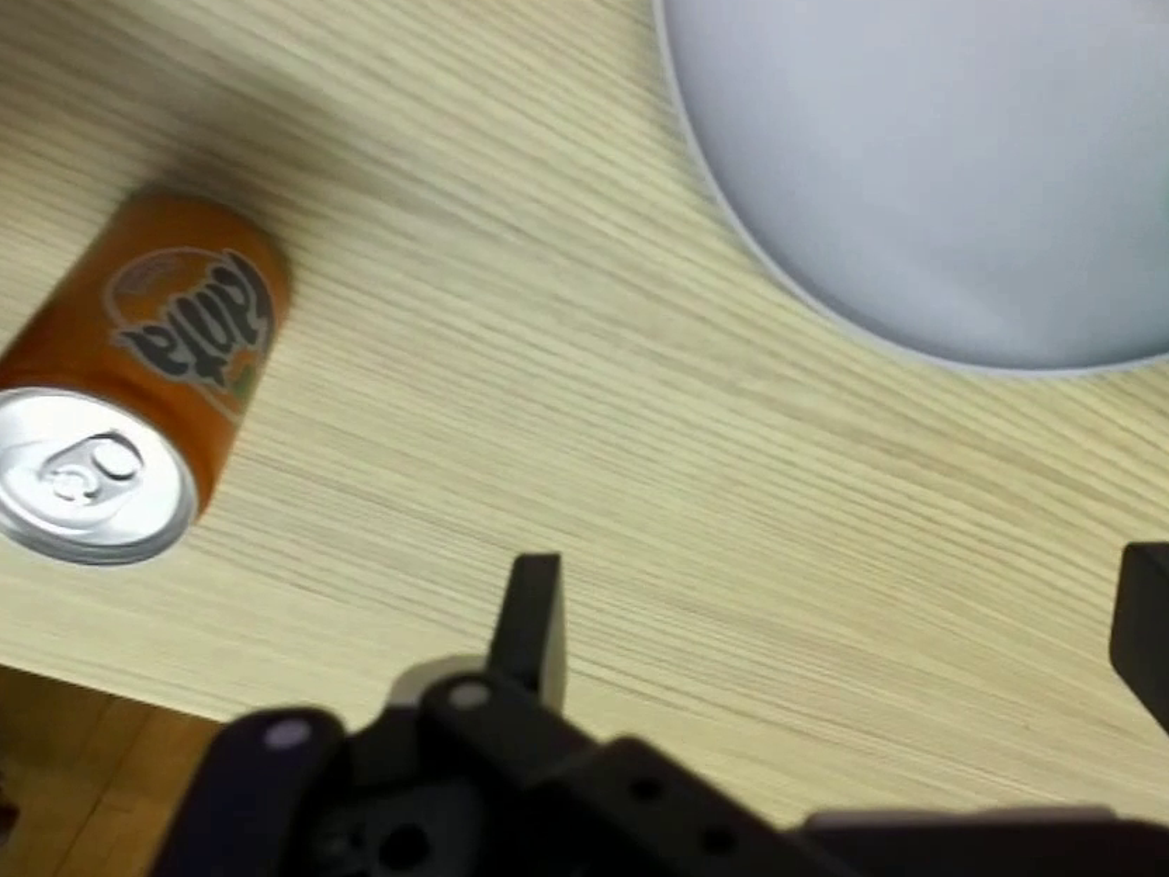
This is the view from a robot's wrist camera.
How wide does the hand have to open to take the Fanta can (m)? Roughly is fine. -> 0.06 metres
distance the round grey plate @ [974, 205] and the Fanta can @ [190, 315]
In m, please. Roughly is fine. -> 0.23 metres
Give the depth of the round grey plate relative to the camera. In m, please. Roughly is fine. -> 0.31 metres
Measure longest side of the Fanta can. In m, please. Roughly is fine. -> 0.11 metres
